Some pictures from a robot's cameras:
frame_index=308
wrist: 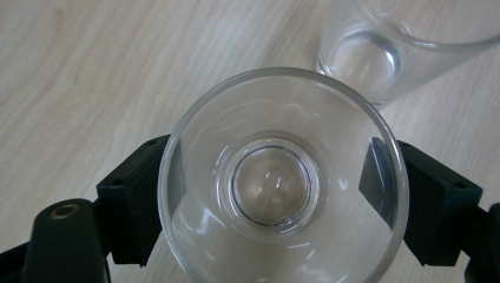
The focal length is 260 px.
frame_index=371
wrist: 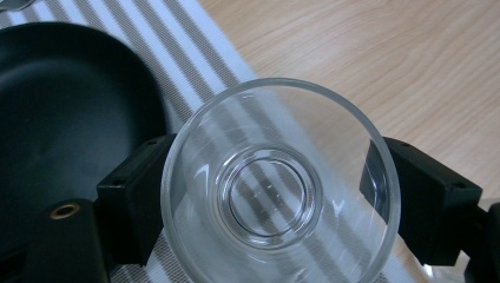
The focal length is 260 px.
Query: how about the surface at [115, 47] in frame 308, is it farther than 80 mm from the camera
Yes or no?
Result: yes
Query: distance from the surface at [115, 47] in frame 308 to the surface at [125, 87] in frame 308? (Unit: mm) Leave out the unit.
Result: 34
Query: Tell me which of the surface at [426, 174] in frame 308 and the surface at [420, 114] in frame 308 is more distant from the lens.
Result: surface at [420, 114] in frame 308
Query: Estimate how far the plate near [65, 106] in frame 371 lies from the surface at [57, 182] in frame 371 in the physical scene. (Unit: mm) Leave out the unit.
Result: 60
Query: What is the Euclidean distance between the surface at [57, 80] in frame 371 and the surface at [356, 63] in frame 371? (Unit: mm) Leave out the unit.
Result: 249
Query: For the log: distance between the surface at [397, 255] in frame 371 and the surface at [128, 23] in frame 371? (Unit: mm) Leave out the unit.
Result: 288
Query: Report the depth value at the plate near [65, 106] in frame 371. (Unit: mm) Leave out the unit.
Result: 205
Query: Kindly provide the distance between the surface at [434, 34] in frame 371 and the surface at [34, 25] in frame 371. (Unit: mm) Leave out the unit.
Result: 329
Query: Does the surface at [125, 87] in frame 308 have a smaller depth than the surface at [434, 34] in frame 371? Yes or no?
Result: yes
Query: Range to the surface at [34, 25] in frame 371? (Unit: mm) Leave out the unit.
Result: 201
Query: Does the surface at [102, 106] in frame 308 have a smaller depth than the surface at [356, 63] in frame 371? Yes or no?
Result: yes
